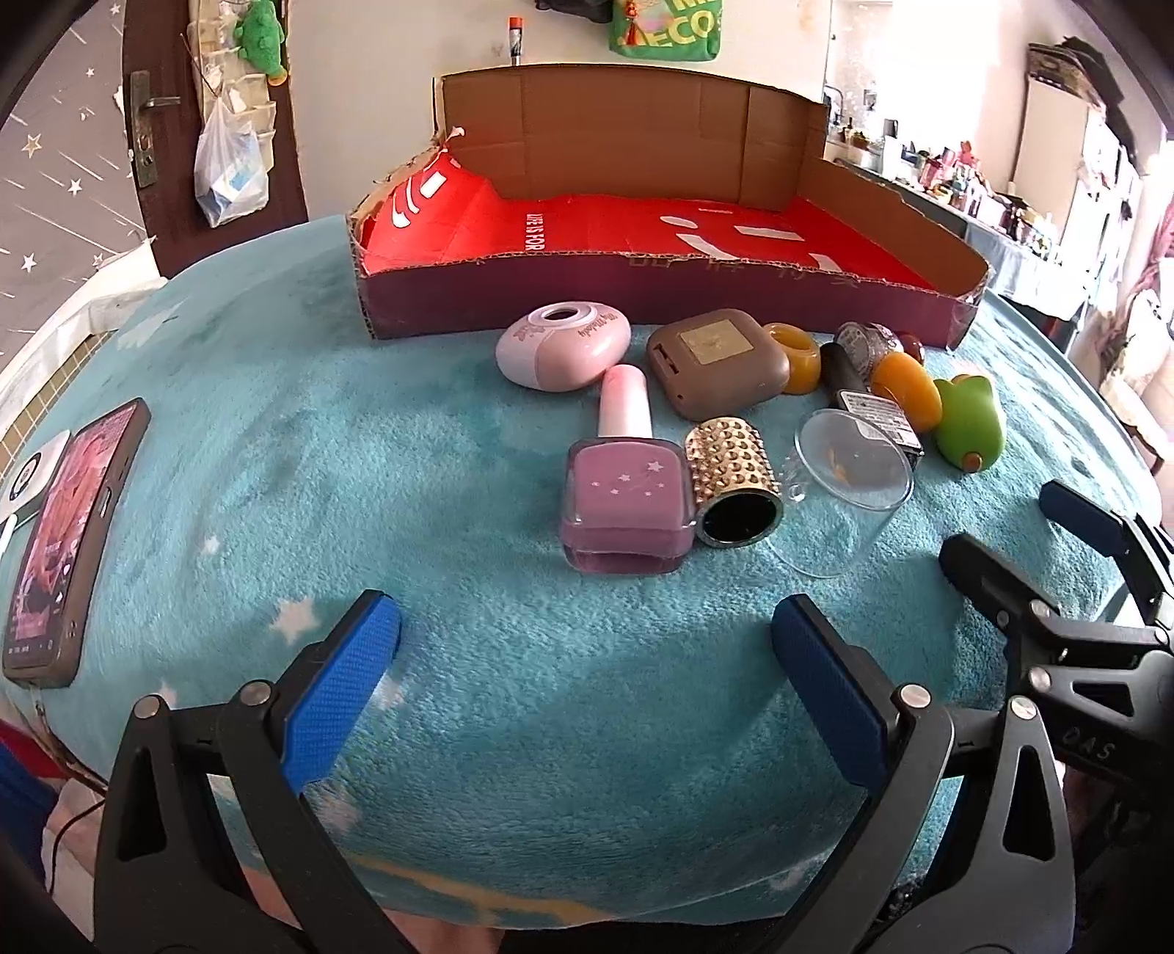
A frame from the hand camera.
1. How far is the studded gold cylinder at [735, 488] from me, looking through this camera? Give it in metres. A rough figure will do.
0.11 m.
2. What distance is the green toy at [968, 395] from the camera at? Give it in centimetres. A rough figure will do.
14 cm, roughly.
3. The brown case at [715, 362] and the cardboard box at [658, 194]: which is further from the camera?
The cardboard box is deeper.
